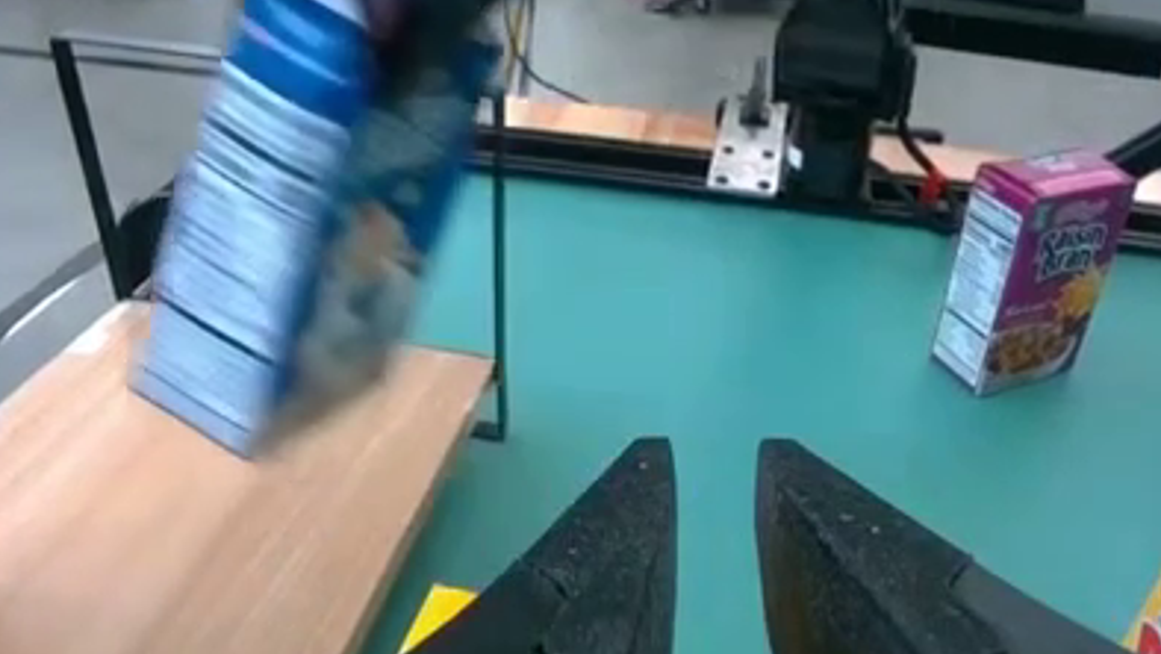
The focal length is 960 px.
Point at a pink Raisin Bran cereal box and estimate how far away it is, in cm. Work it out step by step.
Location: (1050, 201)
Edge pixels: (986, 393), (1065, 155)
Span in the image = sqrt((1065 - 986)^2 + (393 - 155)^2) = 251 px
Physical span ≈ 13.2 cm
Depth = focal length * physical span / span in the image = 960 * 13.2 / 251 = 50.5 cm
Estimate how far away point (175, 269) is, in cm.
24.1
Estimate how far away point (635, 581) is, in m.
0.071
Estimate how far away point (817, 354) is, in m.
0.543
